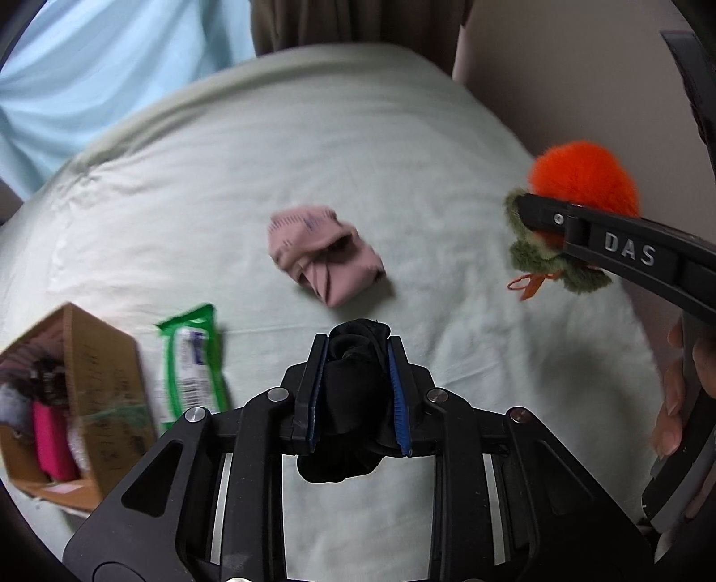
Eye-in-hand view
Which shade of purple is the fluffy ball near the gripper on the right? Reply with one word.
Orange
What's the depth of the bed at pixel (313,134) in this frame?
323 millimetres.
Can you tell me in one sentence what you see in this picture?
My gripper is holding a dark bundle of fabric above a pale sheet, with an open cardboard box, a packet and a folded piece of cloth nearby, while another gripper at the right holds a fluffy pompom item.
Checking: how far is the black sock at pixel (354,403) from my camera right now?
80 millimetres.
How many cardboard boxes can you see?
I can see one cardboard box.
